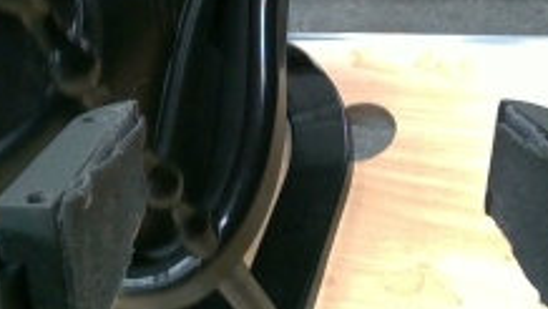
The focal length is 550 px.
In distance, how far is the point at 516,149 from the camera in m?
0.093

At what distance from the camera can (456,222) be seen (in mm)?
303

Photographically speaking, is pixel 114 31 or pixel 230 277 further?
pixel 230 277

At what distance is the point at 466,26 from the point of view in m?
1.342

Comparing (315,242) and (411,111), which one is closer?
(315,242)

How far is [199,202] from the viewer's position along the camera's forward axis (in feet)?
0.687

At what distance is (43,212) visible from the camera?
67 millimetres

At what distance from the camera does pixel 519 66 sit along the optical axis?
0.355 m

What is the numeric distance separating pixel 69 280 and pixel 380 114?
1.030 feet

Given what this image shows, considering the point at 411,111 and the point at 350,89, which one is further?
the point at 350,89

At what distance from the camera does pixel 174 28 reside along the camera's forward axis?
0.209 meters

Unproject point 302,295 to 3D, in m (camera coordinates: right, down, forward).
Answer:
(0.015, 0.074, 0.295)

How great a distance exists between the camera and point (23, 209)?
0.067m

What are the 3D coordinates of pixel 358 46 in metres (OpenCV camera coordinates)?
(0.065, -0.083, 0.413)

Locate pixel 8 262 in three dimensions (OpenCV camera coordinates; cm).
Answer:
(-3.3, 1.4, 7.0)

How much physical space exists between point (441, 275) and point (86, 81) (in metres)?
0.211

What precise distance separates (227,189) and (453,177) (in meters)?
0.162

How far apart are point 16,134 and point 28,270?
0.102m

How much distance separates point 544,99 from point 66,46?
0.956ft

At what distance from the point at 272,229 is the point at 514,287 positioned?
132 millimetres

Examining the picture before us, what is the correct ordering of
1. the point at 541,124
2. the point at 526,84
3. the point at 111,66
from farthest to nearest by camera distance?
the point at 526,84, the point at 111,66, the point at 541,124

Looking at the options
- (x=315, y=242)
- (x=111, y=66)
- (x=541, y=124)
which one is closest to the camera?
(x=541, y=124)

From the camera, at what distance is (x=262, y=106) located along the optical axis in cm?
21.8
